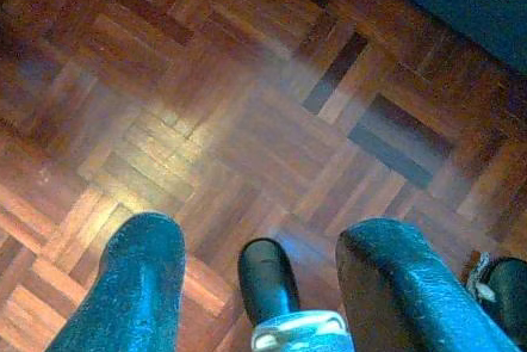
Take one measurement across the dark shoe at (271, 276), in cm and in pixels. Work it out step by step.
Physical size ~ 7.2 cm
Endpoints: (239, 287), (291, 271)
Size in the image = sqrt((291 - 239)**2 + (287 - 271)**2) = 54 px
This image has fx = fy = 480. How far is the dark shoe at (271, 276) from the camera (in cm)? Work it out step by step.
Depth = focal length * physical size / size in the image = 480 * 7.2 / 54 = 64.0 cm
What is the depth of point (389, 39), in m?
0.655
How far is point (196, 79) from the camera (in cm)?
66.7
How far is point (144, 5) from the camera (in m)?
0.672
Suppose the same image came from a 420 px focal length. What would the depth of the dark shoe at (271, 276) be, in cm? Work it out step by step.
Depth = focal length * physical size / size in the image = 420 * 7.2 / 54 = 56.0 cm
